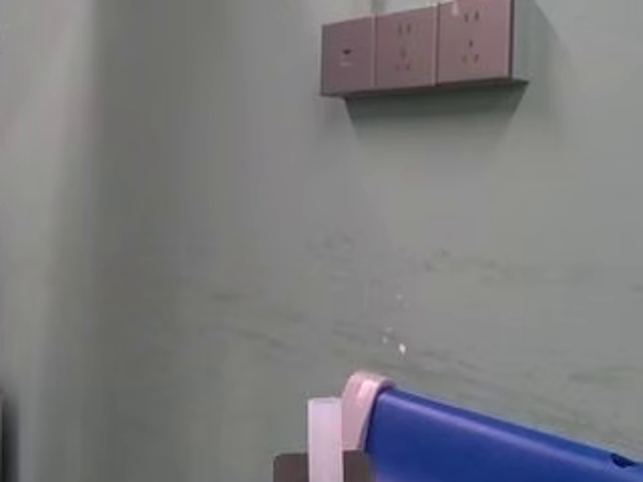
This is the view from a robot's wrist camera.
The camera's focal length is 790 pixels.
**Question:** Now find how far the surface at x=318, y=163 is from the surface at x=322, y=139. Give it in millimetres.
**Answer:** 31 mm

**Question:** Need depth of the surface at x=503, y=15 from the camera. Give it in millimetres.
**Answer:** 759 mm

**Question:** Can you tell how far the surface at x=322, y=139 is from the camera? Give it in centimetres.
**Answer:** 99.1 cm

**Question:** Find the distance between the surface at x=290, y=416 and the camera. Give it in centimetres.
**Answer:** 105.0 cm

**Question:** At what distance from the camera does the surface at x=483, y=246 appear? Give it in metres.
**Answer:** 0.829 m

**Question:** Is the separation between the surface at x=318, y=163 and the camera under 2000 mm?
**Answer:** yes

